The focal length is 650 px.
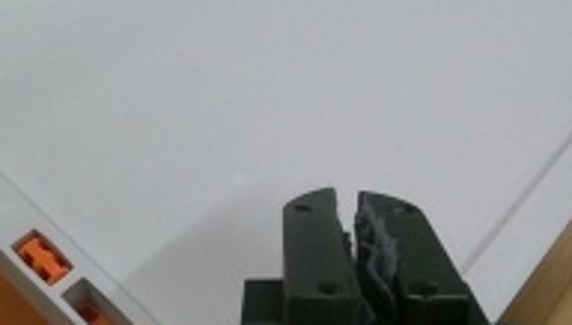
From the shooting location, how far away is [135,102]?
0.415 ft

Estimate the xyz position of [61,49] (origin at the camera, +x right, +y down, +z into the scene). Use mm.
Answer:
(-44, -22, 131)

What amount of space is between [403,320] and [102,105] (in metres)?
0.075

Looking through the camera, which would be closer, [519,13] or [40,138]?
[40,138]

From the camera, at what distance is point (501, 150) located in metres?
0.134

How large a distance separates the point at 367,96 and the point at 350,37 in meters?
0.017

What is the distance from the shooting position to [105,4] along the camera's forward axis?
13.9 centimetres

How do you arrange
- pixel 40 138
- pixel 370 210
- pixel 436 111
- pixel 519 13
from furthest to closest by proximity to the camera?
pixel 519 13 → pixel 436 111 → pixel 40 138 → pixel 370 210

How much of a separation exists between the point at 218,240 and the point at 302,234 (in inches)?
1.11

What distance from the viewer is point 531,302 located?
310mm

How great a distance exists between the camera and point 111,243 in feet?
0.354

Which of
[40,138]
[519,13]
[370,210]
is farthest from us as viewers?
[519,13]

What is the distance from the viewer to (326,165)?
125 mm

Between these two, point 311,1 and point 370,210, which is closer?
point 370,210

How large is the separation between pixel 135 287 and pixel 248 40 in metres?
0.061

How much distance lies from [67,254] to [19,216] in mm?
11

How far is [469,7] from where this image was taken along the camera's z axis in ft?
0.520

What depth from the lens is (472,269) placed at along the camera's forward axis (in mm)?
115

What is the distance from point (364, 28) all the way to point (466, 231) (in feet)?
0.174

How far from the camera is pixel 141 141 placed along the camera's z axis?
0.121 metres

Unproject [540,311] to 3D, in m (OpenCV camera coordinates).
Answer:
(0.124, 0.072, 0.307)

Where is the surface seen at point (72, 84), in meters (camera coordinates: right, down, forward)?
(-0.041, -0.015, 0.126)

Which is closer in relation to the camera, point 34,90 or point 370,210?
point 370,210
